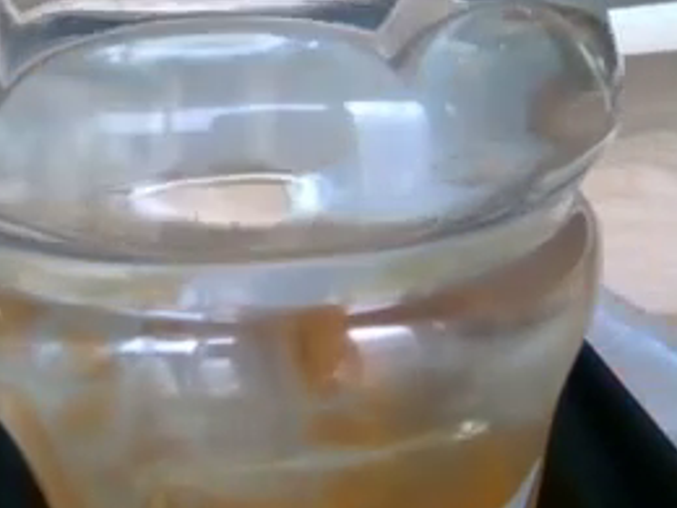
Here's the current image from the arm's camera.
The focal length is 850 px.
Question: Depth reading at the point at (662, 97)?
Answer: 47.9 cm

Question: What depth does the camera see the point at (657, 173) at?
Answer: 49.2 cm

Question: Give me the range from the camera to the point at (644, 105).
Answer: 48.0 cm

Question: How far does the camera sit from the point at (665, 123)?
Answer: 48.3 cm

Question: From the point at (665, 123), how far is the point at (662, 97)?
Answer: 1.4 cm

